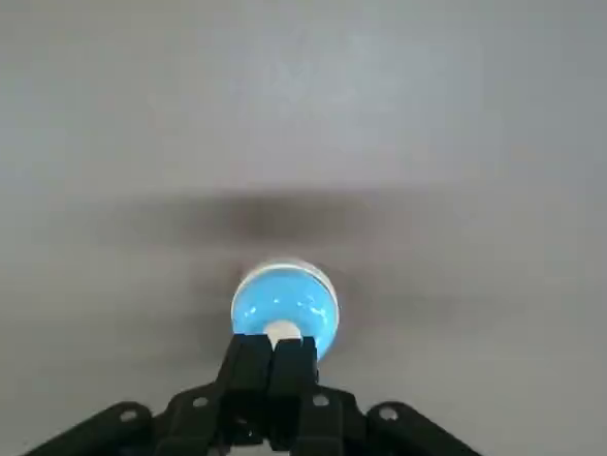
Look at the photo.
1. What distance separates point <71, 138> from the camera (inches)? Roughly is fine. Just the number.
9
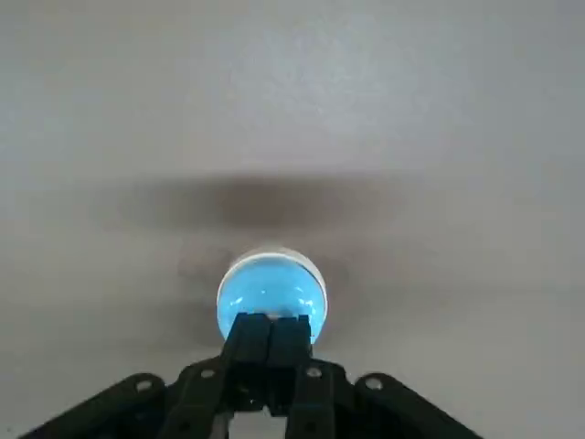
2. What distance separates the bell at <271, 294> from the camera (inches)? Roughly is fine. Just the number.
7
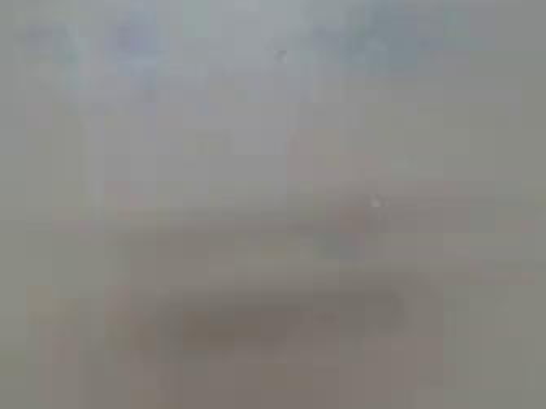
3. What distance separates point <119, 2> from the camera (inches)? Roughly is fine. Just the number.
21
